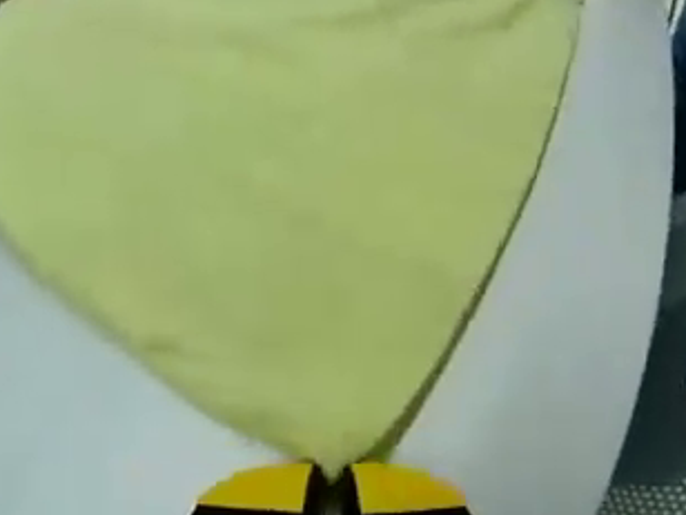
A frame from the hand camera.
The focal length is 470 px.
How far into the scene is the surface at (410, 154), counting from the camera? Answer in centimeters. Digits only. 17.5
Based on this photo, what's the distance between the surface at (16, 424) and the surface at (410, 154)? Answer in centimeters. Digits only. 17.5
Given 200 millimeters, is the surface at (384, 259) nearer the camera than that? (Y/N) Y
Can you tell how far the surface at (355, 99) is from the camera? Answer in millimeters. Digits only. 189
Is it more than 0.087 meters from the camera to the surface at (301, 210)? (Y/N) Y
